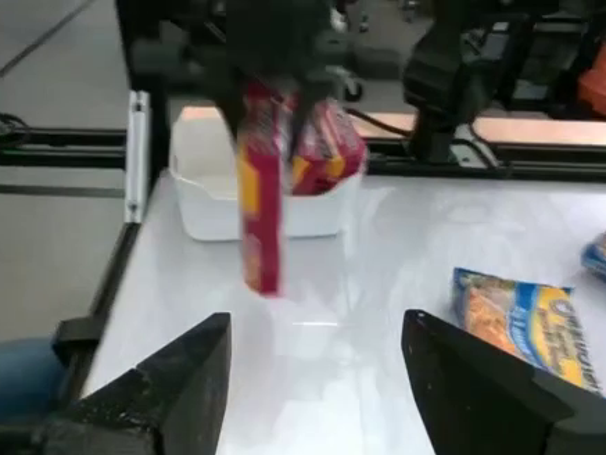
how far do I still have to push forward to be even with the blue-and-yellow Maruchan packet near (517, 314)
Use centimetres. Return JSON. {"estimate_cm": 24.4}
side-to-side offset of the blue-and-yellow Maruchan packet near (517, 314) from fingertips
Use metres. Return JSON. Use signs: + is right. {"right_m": 0.199}
